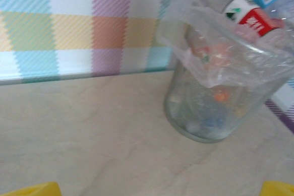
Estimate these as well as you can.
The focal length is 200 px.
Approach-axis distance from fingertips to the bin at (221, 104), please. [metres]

Roughly 0.315 metres

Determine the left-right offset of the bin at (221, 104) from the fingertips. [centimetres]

Right by 13.2 centimetres

